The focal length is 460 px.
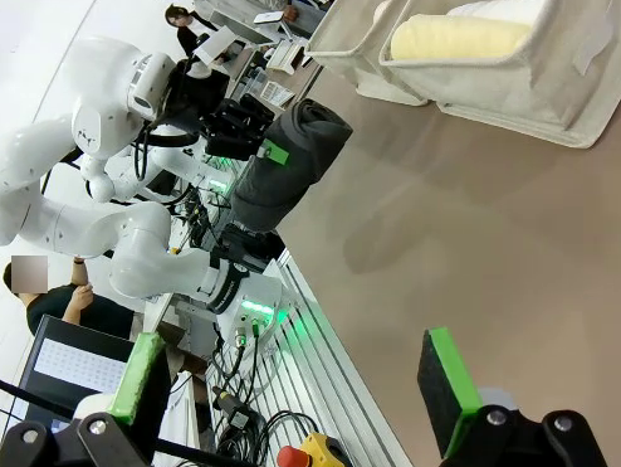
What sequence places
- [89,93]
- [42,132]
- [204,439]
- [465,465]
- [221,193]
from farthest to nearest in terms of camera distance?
[221,193]
[204,439]
[42,132]
[89,93]
[465,465]

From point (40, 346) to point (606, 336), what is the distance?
1322 millimetres

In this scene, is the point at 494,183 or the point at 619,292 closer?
the point at 619,292

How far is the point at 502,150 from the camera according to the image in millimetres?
457

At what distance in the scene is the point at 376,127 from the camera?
73.0cm

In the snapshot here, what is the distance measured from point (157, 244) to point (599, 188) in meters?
0.83

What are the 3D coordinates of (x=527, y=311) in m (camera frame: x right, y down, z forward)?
(0.182, 0.066, 0.350)

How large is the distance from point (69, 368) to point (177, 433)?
358 mm

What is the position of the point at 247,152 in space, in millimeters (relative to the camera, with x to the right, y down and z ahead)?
(-85, -108, 601)

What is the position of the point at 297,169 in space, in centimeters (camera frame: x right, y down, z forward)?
(-1.7, -8.2, 58.2)

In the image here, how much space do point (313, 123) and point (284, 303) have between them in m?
0.58

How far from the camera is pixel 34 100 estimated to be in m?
4.10

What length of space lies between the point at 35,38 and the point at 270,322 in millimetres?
4668

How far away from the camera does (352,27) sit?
0.80m

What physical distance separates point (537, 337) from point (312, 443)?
17.31 inches

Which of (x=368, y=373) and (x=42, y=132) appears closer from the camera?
(x=368, y=373)

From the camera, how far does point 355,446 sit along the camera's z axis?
2.134ft

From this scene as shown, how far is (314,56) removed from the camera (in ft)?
2.47

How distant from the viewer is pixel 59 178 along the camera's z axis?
384.4cm

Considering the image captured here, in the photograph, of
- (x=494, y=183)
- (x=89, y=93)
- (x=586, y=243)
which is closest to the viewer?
(x=586, y=243)

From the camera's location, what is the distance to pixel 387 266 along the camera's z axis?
1.790 ft

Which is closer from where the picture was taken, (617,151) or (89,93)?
(617,151)

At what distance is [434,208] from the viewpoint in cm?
51.7
